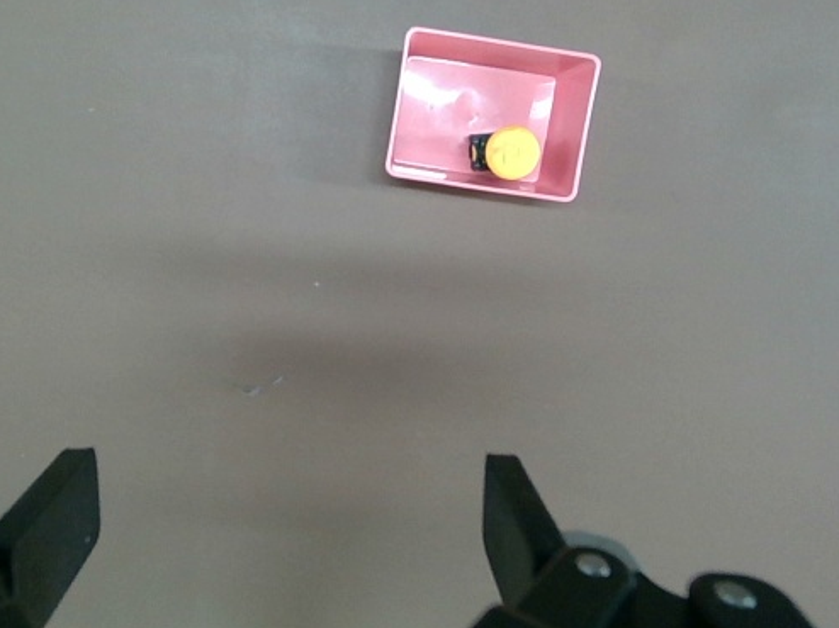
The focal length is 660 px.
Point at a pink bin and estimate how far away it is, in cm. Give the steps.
Position in the image: (466, 84)
Endpoints: (396, 100), (587, 130)
Apparent span = sqrt((587 - 396)^2 + (130 - 100)^2) = 193 px
Real span ≈ 15.2 cm
Distance = focal length * real span / apparent span = 660 * 15.2 / 193 = 52.0 cm
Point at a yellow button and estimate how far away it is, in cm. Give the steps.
Position in the image: (512, 153)
Endpoints: (486, 153), (540, 153)
Apparent span = 540 - 486 = 54 px
Real span ≈ 3.9 cm
Distance = focal length * real span / apparent span = 660 * 3.9 / 54 = 47.7 cm
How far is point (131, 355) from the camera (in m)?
0.569
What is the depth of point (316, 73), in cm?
54.1
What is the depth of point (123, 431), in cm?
57.8
